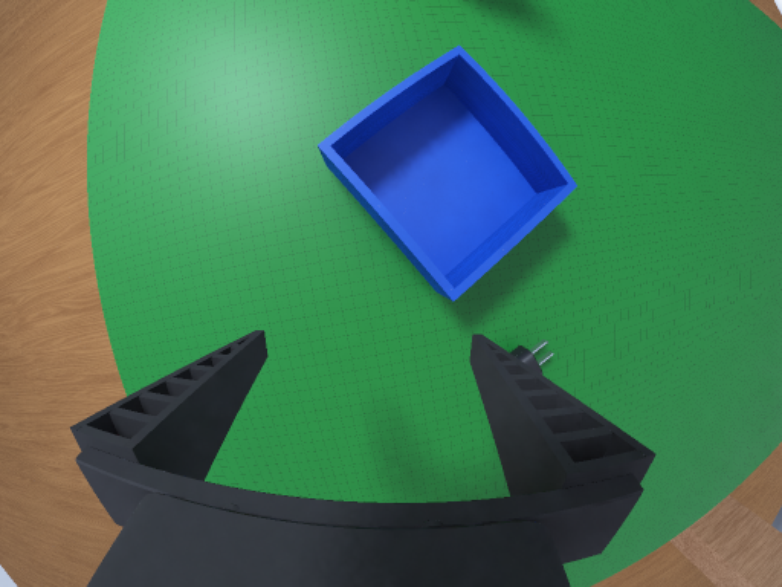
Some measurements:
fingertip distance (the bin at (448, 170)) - 0.168 m
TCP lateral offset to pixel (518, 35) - right 0.125 m
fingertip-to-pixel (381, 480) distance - 0.203 m
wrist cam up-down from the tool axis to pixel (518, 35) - up 0.214 m
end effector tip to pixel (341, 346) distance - 0.129 m
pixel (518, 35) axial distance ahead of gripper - 0.175 m
